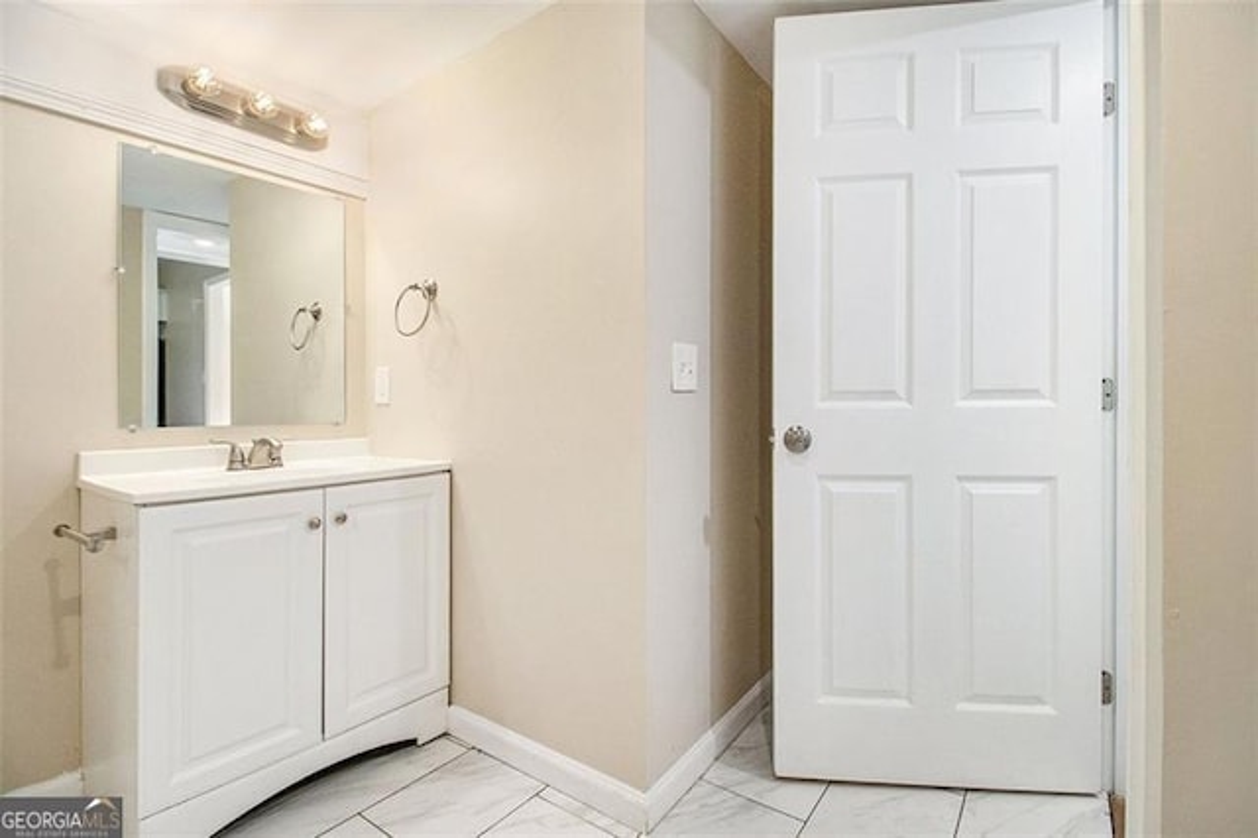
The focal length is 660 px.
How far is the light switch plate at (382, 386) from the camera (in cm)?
232.0
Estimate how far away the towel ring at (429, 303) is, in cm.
218.2
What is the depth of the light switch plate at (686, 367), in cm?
176.7
